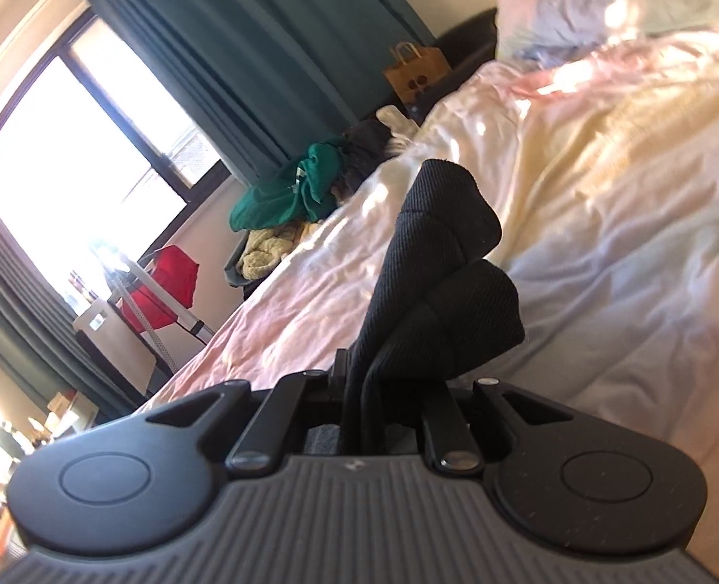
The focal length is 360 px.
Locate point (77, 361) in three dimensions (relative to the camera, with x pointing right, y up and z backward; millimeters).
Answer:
(-1595, -420, -1555)

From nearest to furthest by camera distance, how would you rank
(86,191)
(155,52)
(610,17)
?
(610,17)
(155,52)
(86,191)

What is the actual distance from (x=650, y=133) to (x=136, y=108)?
82.55 inches

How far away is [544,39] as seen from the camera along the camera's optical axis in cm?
58.0

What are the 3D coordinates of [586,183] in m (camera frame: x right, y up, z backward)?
(0.231, 0.107, -0.301)

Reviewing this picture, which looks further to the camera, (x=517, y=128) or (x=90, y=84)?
(x=90, y=84)

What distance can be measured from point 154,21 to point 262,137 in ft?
2.875

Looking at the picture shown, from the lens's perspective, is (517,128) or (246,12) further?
(246,12)

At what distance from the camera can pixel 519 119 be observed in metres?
0.482

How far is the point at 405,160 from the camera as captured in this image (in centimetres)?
63.4

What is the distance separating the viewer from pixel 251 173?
1.569 metres

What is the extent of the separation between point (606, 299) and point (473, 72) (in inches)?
41.50

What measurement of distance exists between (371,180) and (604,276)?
1.570 feet

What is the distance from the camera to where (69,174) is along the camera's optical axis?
146.4cm

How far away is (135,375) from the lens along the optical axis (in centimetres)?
107.2

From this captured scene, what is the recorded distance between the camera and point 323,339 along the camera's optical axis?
440mm

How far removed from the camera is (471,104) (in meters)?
0.612

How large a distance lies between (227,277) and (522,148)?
1377 millimetres

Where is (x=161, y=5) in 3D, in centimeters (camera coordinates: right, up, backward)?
(-98.4, 139.4, -113.0)

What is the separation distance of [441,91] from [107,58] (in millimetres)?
1804

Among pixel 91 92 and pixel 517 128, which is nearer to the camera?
pixel 517 128

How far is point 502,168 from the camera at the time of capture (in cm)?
43.3

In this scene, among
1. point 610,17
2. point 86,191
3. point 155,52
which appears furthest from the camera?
point 86,191
